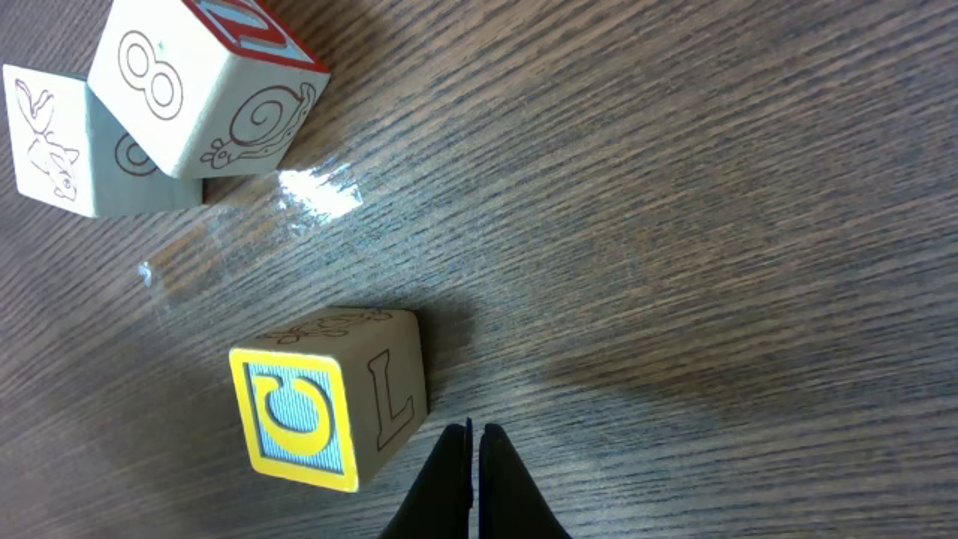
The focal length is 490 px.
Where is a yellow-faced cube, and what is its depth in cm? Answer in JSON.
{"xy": [327, 373], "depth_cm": 8.9}
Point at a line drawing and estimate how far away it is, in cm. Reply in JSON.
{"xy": [54, 157], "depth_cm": 11.0}
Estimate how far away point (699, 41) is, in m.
0.082
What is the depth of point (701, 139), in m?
0.085
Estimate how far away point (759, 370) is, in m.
0.090
